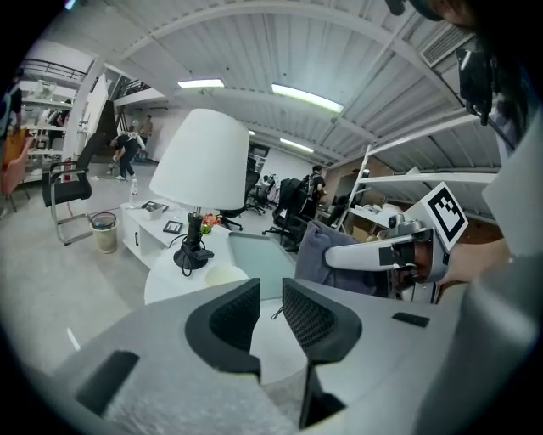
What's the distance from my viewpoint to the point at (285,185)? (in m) 1.88
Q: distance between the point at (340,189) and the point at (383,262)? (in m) 2.77
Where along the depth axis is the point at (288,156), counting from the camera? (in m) 4.44
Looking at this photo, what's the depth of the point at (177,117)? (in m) 3.19
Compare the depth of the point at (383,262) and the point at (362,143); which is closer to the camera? point at (383,262)
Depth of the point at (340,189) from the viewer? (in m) 2.45
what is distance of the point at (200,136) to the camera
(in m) 0.18
